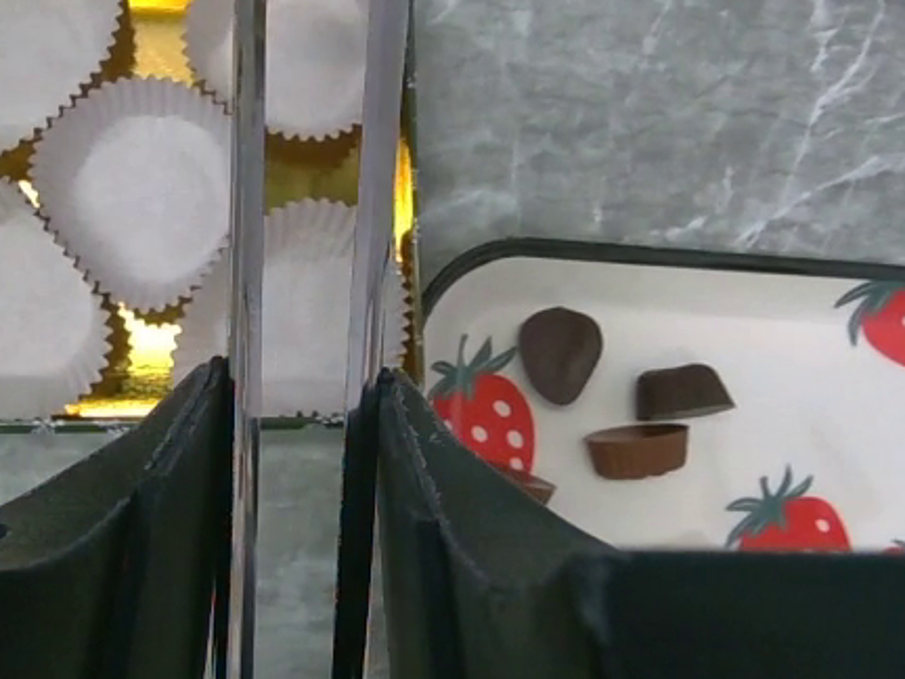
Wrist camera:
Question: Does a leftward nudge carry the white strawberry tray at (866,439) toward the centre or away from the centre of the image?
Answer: Toward the centre

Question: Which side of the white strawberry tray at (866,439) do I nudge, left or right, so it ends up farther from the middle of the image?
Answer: Left

